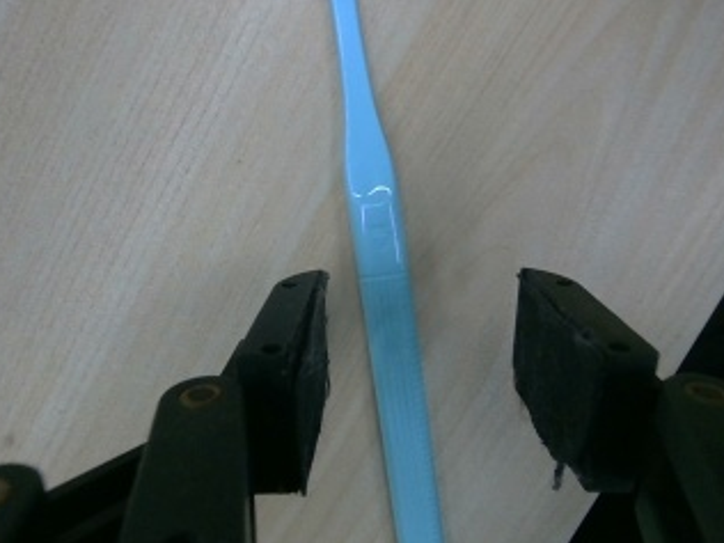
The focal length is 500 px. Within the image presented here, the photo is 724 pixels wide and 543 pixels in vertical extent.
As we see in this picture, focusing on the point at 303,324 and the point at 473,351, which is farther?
the point at 473,351

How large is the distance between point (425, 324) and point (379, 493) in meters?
0.050

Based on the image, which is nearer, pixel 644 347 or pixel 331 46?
pixel 644 347

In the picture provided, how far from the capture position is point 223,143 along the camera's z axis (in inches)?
4.80

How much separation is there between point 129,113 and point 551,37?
0.105m

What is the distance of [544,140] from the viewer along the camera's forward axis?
12.6 centimetres

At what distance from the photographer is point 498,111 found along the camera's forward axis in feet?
0.408

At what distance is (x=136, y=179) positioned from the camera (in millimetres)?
122

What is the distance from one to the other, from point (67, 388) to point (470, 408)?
0.105 m

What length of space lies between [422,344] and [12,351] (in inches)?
4.06

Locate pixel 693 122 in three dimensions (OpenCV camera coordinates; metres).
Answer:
(0.088, -0.040, 0.128)

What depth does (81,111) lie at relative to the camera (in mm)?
119

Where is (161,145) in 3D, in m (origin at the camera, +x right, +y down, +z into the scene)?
(-0.048, -0.030, 0.121)

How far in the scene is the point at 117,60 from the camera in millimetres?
117

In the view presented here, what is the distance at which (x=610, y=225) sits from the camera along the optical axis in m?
0.130

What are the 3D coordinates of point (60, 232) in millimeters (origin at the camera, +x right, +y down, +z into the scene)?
(-73, -9, 123)

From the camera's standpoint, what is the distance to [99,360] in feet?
0.420

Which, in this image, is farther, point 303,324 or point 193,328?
point 193,328

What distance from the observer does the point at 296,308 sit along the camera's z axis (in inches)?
3.35

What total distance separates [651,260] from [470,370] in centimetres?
5.8
